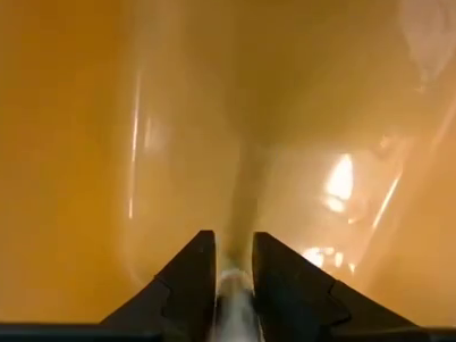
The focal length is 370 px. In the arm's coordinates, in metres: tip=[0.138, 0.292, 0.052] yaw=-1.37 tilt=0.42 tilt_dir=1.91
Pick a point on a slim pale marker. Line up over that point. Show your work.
Slim pale marker: at (235, 319)
Spot straight below the gripper: (276, 193)
Offset right in the picture ≈ 0.006 m (measured parallel to the ground, though from here the point appears left of the landing spot)
Offset up in the picture ≈ -0.007 m
Picture right, in the arm's axes = (cos(yaw), sin(yaw)) = (cos(-1.37), sin(-1.37)) = (0.199, -0.980)
Picture up, in the arm's axes = (-sin(yaw), cos(yaw)) = (0.980, 0.199)
Move = offset right · picture right + offset up · picture up = 0.006 · (0.199, -0.980) + (-0.007) · (0.980, 0.199) = (-0.006, -0.007) m
Goal = tip + move = (0.138, 0.292) + (-0.006, -0.007) = (0.132, 0.285) m
Distance to move = √((-0.006)² + (-0.007)²) = 0.009 m
Already lined up (within 0.02 m)? 0.009 < 0.02, so yes
